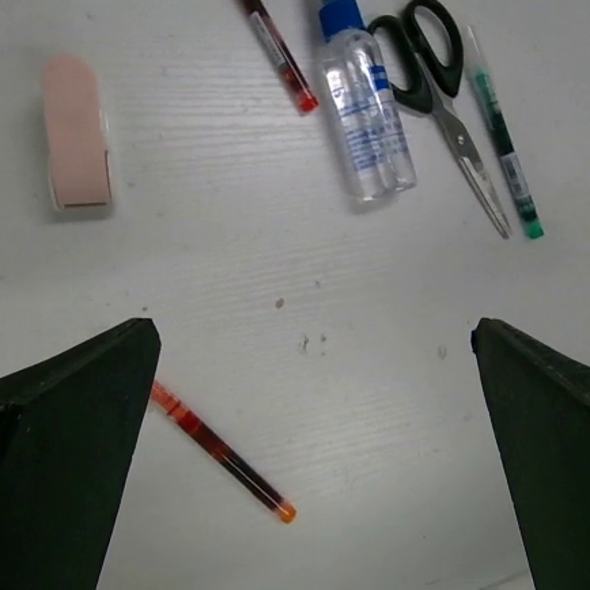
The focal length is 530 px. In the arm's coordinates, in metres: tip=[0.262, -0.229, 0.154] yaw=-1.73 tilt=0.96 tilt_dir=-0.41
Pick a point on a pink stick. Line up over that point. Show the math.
Pink stick: pixel (76, 131)
Where the gripper would land: (233, 309)
Offset right in the image ≈ -0.074 m
Offset up in the image ≈ 0.079 m
Image right, in the arm's axes = (cos(yaw), sin(yaw)) = (cos(-1.73), sin(-1.73)) = (-0.159, -0.987)
Image up, in the arm's axes = (-sin(yaw), cos(yaw)) = (0.987, -0.159)
Move = offset right × image right + offset up × image up = -0.074 × (-0.159, -0.987) + 0.079 × (0.987, -0.159) = (0.090, 0.060) m
Target = tip + move = (0.262, -0.229) + (0.090, 0.060) = (0.352, -0.169) m
Length of the move = √(0.090² + 0.060²) = 0.108 m
Already lined up (within 0.02 m)? 0.108 ≥ 0.02, so no
